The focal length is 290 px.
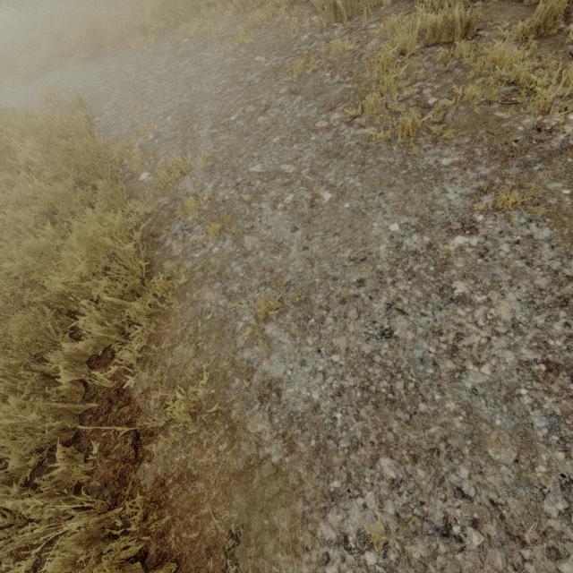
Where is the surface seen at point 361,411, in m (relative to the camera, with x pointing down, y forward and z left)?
(0.75, 1.73, -0.45)

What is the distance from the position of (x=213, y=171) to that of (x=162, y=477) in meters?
3.15

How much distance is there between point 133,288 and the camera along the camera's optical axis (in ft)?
8.63

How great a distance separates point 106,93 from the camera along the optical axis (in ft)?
21.3

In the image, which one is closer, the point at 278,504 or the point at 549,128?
the point at 278,504

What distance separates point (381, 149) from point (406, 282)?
153cm

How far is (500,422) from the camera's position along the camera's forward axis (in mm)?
1503

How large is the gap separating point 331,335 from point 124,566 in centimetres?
176

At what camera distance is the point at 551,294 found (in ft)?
5.67

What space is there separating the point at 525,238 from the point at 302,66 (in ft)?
12.5

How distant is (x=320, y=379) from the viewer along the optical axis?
189 cm

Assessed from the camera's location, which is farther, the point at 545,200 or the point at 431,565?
the point at 545,200

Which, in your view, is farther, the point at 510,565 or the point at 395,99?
the point at 395,99

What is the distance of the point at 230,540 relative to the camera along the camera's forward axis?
1.61m

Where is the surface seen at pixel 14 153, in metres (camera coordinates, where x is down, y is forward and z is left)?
(-2.57, 5.53, 5.25)

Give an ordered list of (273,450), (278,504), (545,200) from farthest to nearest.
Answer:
(545,200) → (273,450) → (278,504)

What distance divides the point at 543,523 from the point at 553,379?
674 mm

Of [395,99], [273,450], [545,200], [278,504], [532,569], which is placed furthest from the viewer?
[395,99]

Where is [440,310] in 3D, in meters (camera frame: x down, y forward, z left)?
(0.16, 1.88, -1.01)

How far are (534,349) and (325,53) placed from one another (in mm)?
4513

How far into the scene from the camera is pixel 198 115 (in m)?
4.47

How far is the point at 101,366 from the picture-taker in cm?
252

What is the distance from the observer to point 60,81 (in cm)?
853
